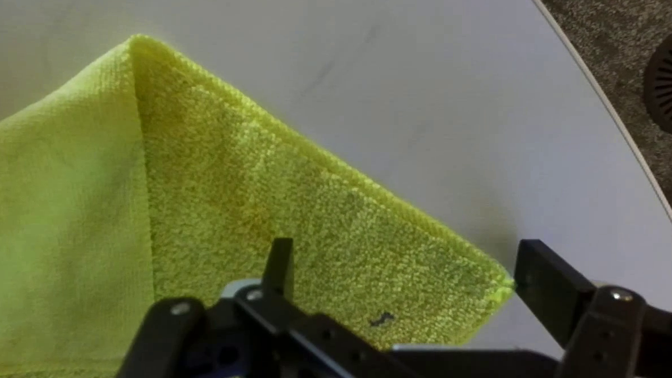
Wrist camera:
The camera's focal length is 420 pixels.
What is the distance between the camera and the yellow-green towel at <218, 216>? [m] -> About 0.169 m
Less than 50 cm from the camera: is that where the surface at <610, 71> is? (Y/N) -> N
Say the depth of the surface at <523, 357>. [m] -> About 0.094 m
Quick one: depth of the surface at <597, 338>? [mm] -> About 91 mm
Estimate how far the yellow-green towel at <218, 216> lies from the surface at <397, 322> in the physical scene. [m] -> About 0.085 m
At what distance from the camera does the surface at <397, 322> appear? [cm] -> About 16.8 cm
